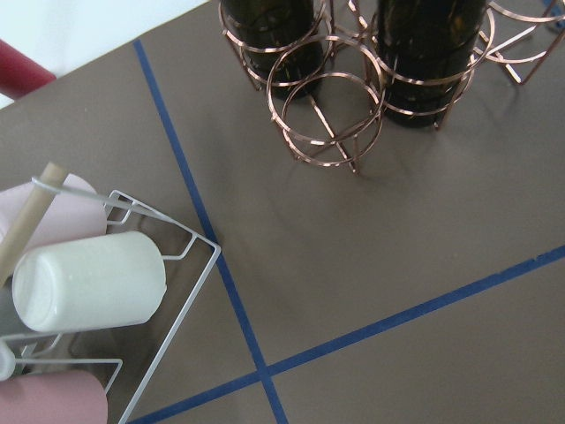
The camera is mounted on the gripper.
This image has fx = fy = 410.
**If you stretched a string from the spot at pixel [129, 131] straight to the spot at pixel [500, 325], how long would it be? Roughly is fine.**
42 centimetres

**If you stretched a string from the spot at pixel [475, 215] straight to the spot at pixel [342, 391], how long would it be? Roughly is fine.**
20 centimetres

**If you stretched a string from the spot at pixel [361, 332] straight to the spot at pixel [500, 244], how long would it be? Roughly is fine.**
15 centimetres

